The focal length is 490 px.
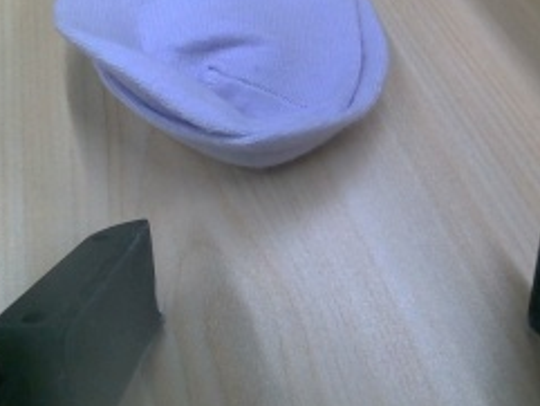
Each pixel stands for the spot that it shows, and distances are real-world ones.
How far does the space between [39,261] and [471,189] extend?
0.102 metres

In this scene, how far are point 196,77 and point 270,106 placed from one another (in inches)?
0.73

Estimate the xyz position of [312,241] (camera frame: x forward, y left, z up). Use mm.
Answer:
(111, -10, -9)

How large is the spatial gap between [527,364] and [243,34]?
0.103 m

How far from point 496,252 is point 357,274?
3.2cm

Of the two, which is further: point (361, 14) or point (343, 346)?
point (361, 14)

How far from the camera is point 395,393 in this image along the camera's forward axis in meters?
0.092

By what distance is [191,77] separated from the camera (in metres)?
0.113

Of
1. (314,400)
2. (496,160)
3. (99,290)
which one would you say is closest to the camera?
(99,290)

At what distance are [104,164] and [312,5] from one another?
0.072m

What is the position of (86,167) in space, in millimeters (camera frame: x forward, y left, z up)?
(126, 46, 9)

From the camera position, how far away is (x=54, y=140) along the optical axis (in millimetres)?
131

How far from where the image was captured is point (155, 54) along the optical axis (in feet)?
0.385

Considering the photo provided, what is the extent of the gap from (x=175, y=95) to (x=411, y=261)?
6.1cm

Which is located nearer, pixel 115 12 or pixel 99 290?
pixel 99 290

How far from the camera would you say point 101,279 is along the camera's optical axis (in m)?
0.072

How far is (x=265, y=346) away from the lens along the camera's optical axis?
0.099 meters

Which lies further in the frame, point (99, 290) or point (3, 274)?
point (3, 274)

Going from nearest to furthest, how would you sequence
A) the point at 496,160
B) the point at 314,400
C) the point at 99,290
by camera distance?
the point at 99,290 < the point at 314,400 < the point at 496,160

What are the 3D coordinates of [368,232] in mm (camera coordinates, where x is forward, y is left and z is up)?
(111, -23, -7)

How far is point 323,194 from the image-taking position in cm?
11.7

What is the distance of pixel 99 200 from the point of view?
0.121 metres

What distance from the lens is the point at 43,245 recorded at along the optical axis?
11.5 cm
